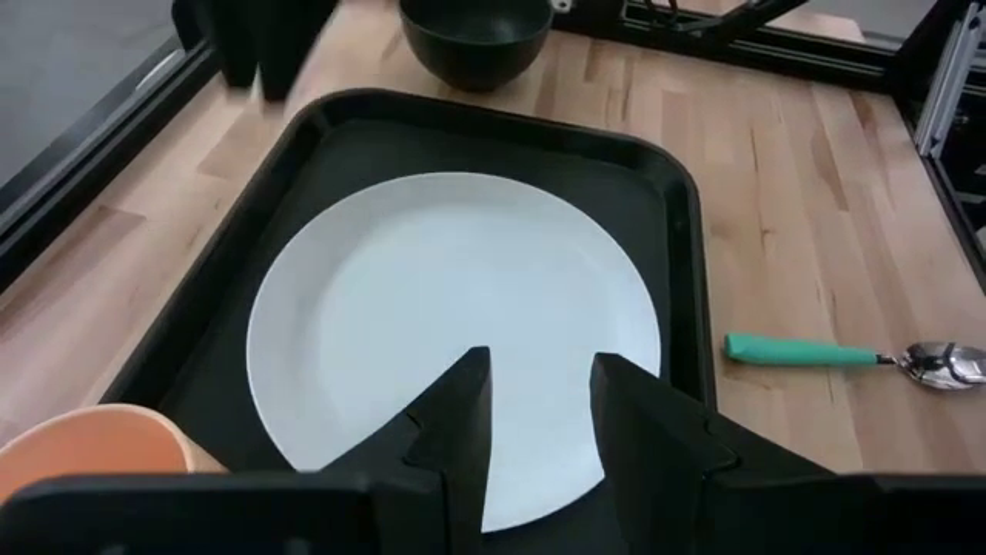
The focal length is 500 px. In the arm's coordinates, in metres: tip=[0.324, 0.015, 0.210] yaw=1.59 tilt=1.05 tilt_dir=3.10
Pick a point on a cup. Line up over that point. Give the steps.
Cup: pixel (103, 438)
Spot straight below the gripper: below the picture
Gap right in the picture ~ -0.167 m
Gap up in the picture ~ 0.027 m
Picture right, in the arm's axes = (cos(yaw), sin(yaw)) = (cos(1.59), sin(1.59)) = (-0.019, 1.000)
Picture up, in the arm's axes = (-sin(yaw), cos(yaw)) = (-1.000, -0.019)
Move = gap right * picture right + gap up * picture up = -0.167 * (-0.019, 1.000) + 0.027 * (-1.000, -0.019) = (-0.024, -0.168) m
Target = tip + move = (0.324, 0.015) + (-0.024, -0.168) = (0.300, -0.153) m
Length of the move = sqrt((-0.024)**2 + (-0.168)**2) = 0.170 m
Lined up before the move (within 0.02 m)? 0.170 >= 0.02, so no
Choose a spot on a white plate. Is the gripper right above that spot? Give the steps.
White plate: pixel (453, 261)
Spot straight below the gripper: below the picture
Gap right in the picture ~ -0.025 m
Gap up in the picture ~ 0.196 m
Picture right, in the arm's axes = (cos(yaw), sin(yaw)) = (cos(1.59), sin(1.59)) = (-0.019, 1.000)
Picture up, in the arm's axes = (-sin(yaw), cos(yaw)) = (-1.000, -0.019)
Move = gap right * picture right + gap up * picture up = -0.025 * (-0.019, 1.000) + 0.196 * (-1.000, -0.019) = (-0.196, -0.029) m
Target = tip + move = (0.324, 0.015) + (-0.196, -0.029) = (0.128, -0.014) m
Length of the move = sqrt((-0.196)**2 + (-0.029)**2) = 0.198 m
Lined up (within 0.02 m)? 0.198 >= 0.02, so no
